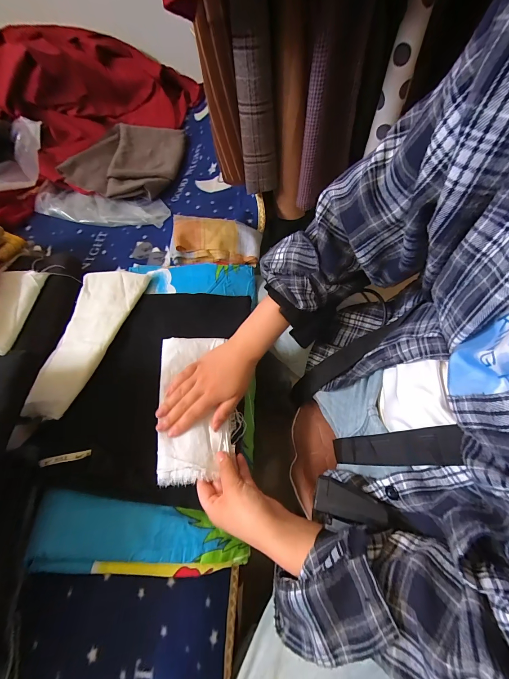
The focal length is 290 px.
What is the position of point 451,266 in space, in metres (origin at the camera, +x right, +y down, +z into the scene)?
(0.148, -0.055, 0.215)

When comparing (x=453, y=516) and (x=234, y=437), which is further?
(x=234, y=437)

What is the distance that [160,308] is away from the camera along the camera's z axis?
501mm

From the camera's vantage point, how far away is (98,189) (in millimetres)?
742

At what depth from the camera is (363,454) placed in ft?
1.082

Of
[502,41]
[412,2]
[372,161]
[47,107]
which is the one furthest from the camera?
[47,107]

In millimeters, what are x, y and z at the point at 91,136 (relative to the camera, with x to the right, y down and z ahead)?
(-448, -555, 786)

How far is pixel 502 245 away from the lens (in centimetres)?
18.0

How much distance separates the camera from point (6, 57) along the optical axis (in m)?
0.708

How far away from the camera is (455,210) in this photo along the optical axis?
19.3 cm

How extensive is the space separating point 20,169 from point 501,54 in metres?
0.912

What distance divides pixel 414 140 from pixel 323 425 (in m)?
0.375

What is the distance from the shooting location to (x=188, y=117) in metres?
0.905

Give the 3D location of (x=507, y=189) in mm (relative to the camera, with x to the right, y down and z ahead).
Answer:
(145, -86, 164)

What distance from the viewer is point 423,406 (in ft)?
0.864

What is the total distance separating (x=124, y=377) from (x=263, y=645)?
373 mm

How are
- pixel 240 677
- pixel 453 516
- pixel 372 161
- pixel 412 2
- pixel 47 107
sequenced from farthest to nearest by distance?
pixel 47 107
pixel 412 2
pixel 240 677
pixel 372 161
pixel 453 516

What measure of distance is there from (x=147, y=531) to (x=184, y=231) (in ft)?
1.629

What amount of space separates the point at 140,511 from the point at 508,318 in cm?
41.9

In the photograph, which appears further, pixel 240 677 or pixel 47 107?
pixel 47 107

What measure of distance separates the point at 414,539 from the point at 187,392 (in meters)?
0.284

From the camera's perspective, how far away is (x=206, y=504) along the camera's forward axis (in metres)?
0.336

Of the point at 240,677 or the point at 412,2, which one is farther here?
the point at 412,2
